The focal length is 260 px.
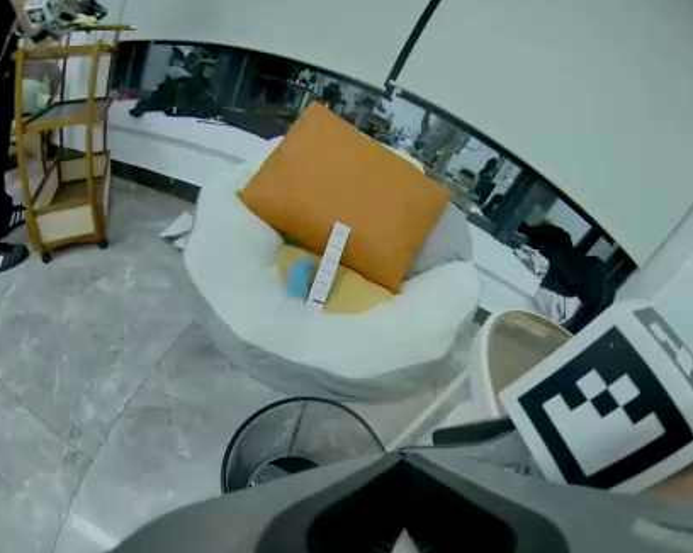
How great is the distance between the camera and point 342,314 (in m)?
0.650

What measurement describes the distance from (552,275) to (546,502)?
1311 mm

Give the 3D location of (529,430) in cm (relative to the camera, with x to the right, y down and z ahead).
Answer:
(6.9, 5.8, 7.1)

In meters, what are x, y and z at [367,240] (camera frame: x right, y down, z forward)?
(0.056, -0.099, 0.700)

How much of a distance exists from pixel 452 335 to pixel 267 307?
1.574 ft

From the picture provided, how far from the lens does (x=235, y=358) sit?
22.94 inches

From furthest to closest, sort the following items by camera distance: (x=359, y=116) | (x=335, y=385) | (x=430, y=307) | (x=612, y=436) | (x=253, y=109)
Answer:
(x=359, y=116), (x=253, y=109), (x=430, y=307), (x=335, y=385), (x=612, y=436)

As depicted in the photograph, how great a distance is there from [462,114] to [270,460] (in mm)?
1358

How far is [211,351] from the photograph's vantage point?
651 millimetres

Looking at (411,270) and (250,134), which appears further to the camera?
(250,134)

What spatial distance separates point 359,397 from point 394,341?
17.4 centimetres

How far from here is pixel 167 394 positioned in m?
0.517

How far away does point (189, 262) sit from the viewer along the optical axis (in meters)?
0.580

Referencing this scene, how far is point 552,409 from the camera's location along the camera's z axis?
66 mm

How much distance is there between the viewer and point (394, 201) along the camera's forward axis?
2.327 ft

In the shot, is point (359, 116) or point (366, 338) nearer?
point (366, 338)

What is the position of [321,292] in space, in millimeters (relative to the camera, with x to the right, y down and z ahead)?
(-61, 39, 638)

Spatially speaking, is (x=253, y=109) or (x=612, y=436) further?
(x=253, y=109)

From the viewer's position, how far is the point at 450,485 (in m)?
0.059

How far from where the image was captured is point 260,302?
58.7 centimetres

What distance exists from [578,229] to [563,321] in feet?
3.053

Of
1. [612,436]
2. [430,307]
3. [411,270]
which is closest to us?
[612,436]

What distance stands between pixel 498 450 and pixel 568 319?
134.3 cm
